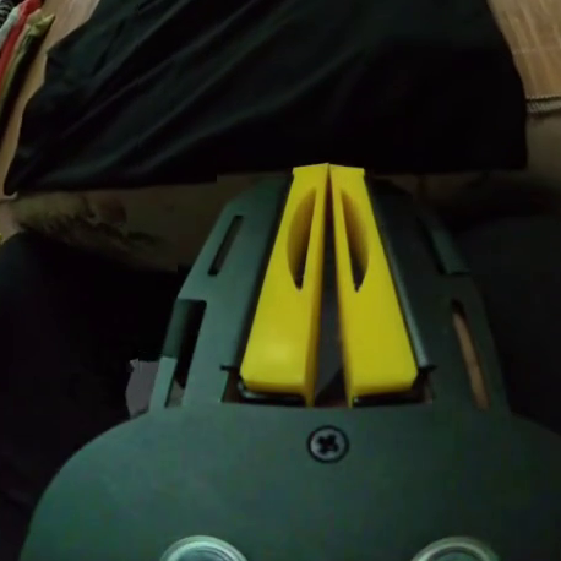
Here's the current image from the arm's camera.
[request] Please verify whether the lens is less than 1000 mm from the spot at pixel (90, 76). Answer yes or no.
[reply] yes
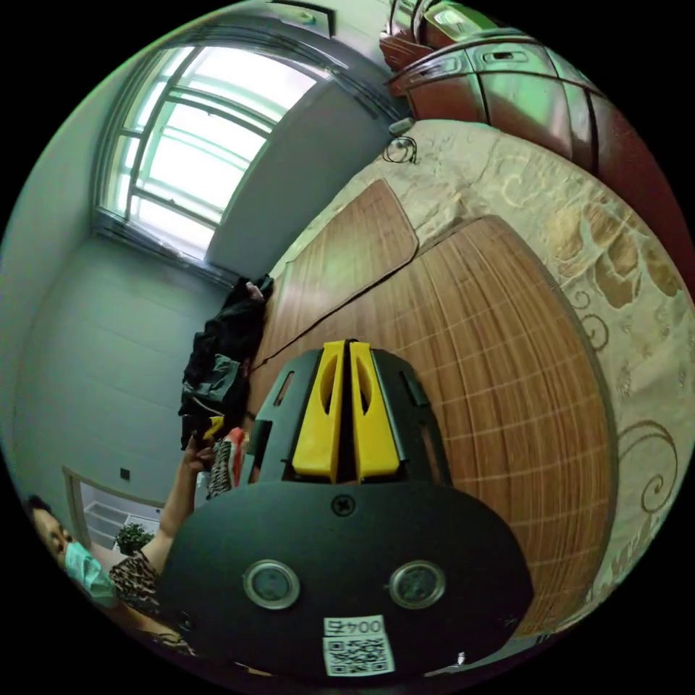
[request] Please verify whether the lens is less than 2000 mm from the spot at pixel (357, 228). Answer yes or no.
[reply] yes
